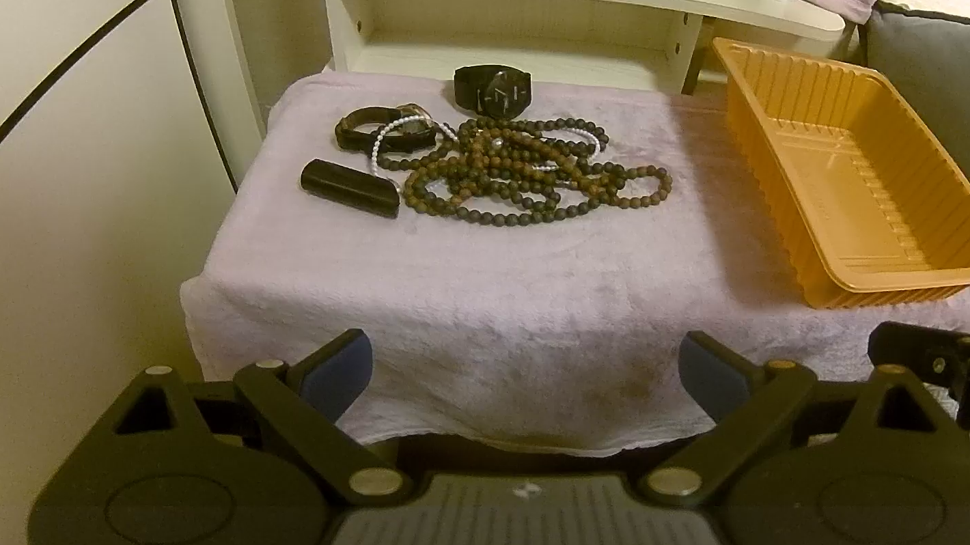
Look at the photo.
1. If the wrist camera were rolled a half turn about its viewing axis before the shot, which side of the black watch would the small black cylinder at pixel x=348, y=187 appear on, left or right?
right
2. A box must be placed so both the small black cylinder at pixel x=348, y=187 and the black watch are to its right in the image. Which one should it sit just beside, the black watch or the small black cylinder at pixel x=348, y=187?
the small black cylinder
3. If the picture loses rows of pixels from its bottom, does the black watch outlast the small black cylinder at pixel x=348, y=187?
yes
